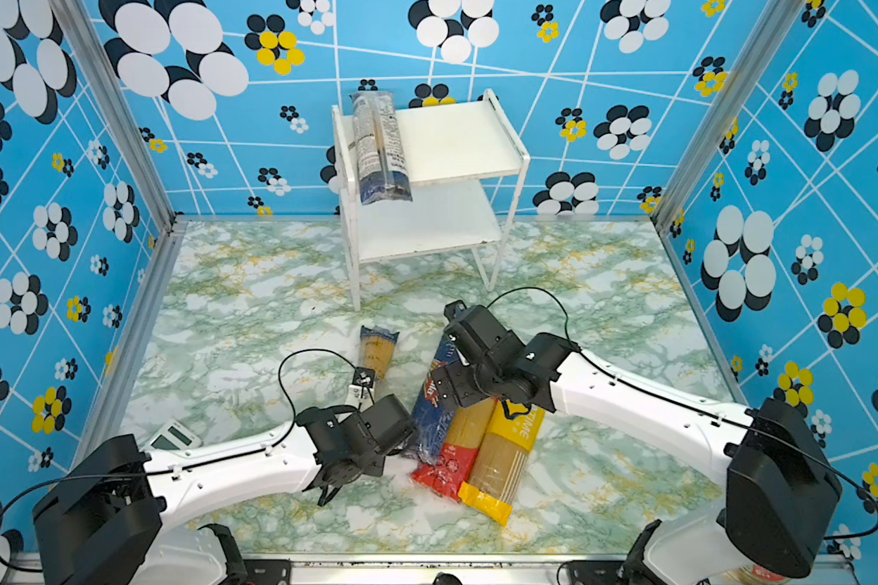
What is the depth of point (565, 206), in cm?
124.5
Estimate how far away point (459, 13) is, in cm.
90.8
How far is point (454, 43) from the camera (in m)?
0.947
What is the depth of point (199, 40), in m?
0.936
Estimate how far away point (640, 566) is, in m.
0.647
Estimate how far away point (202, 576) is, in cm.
60.4
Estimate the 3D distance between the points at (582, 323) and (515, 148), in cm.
40.6
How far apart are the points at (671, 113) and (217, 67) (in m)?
0.900
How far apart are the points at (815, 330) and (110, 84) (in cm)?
128.9
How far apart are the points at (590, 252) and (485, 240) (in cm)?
33.1
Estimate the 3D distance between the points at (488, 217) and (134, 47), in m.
0.728
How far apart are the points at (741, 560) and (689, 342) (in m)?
0.595
